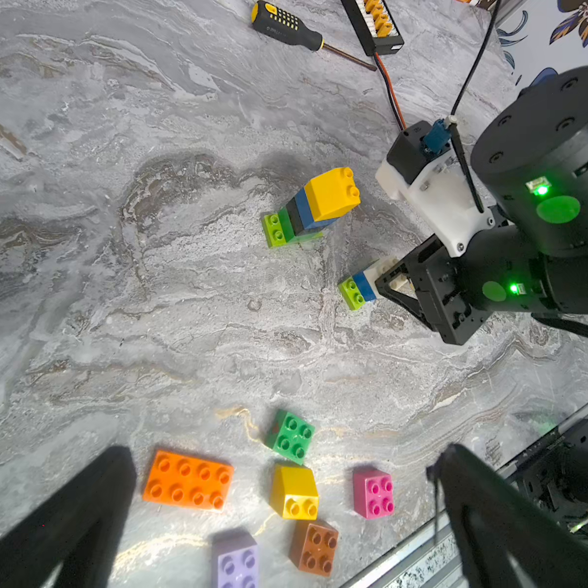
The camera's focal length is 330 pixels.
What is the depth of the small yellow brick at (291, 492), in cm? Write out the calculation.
Physical size ≈ 4.0 cm
Opposite edges: (271, 490), (318, 495)
Apparent size = √((318 − 271)² + (495 − 490)²) = 47 px
Depth = focal length × physical size / apparent size = 330 × 4.0 / 47 = 28.1 cm
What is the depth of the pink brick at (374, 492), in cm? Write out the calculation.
Physical size ≈ 3.8 cm
Opposite edges: (353, 494), (392, 491)
Apparent size = √((392 − 353)² + (494 − 491)²) = 39 px
Depth = focal length × physical size / apparent size = 330 × 3.8 / 39 = 32.2 cm
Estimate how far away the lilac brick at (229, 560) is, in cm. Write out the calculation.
Physical size ≈ 3.3 cm
Opposite edges: (214, 560), (257, 560)
Apparent size = 257 − 214 = 43 px
Depth = focal length × physical size / apparent size = 330 × 3.3 / 43 = 25.3 cm
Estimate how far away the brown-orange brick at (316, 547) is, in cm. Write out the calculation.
Physical size ≈ 3.8 cm
Opposite edges: (291, 543), (335, 551)
Apparent size = √((335 − 291)² + (551 − 543)²) = 45 px
Depth = focal length × physical size / apparent size = 330 × 3.8 / 45 = 27.9 cm
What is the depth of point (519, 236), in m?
0.220
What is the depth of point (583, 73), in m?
0.163
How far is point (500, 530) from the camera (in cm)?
7.4
